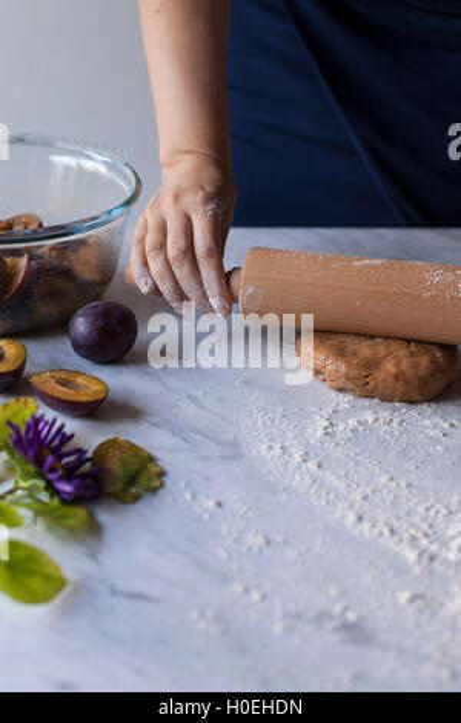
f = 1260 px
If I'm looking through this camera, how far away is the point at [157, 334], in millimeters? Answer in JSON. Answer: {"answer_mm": 961}
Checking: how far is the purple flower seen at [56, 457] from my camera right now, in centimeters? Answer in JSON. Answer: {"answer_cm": 76.3}
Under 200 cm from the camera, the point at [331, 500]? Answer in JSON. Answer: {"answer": true}
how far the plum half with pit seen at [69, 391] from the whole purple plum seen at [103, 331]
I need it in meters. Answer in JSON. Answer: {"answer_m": 0.065}
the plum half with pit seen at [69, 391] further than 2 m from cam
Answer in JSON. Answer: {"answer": false}
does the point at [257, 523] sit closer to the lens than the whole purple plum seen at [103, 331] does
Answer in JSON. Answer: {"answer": true}
